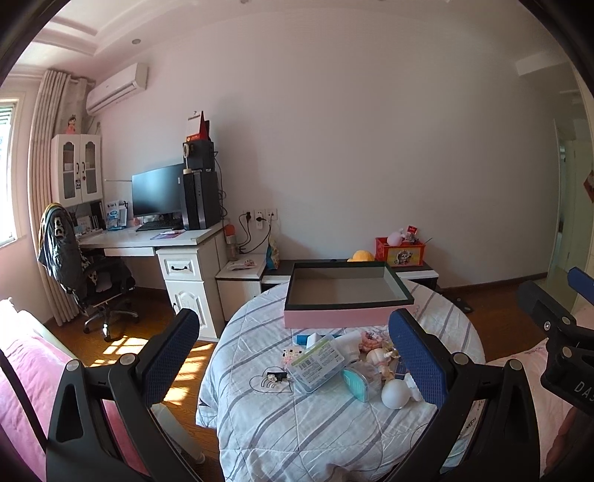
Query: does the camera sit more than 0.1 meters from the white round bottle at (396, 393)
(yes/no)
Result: Yes.
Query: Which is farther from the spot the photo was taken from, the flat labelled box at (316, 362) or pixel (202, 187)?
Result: pixel (202, 187)
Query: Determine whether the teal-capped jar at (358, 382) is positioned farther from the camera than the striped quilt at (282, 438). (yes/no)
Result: Yes.
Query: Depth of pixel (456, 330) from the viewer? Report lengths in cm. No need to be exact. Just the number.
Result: 38
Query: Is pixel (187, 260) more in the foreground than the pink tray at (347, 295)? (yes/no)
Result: No.
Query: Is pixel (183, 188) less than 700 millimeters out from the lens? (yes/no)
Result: No.
